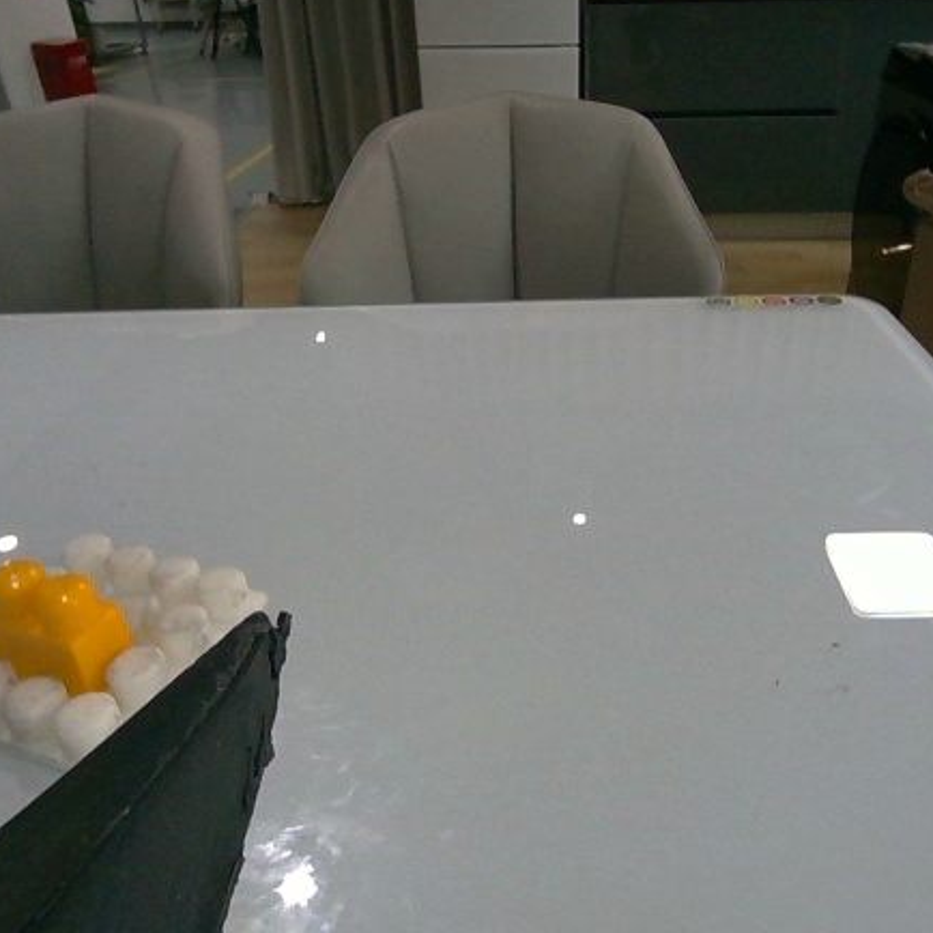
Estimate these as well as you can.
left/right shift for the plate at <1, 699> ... 25.7 cm to the left.
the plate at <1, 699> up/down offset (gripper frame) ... 24.1 cm down.
